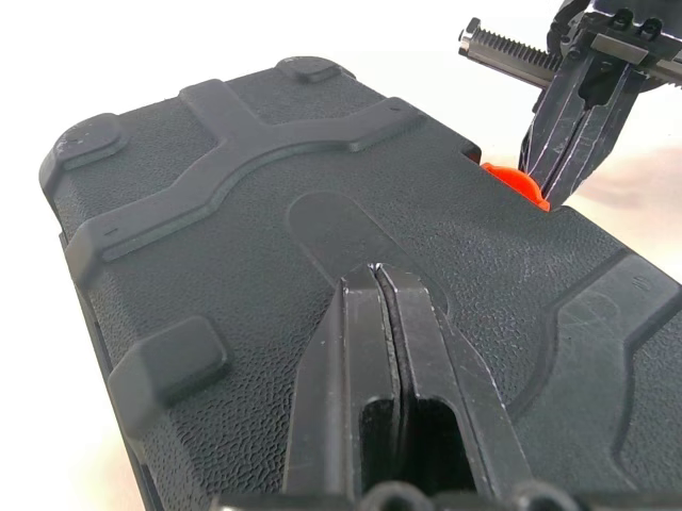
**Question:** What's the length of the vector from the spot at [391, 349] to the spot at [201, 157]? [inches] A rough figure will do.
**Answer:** Around 4 in.

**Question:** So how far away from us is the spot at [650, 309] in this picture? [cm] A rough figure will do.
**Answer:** Estimated at 11 cm.

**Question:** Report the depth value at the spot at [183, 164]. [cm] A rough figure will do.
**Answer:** I'd say 14 cm.

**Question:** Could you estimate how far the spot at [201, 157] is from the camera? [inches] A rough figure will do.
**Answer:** It's 5 in away.

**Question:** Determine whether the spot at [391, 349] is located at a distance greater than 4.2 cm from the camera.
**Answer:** Yes.

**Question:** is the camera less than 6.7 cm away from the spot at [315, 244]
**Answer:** No.

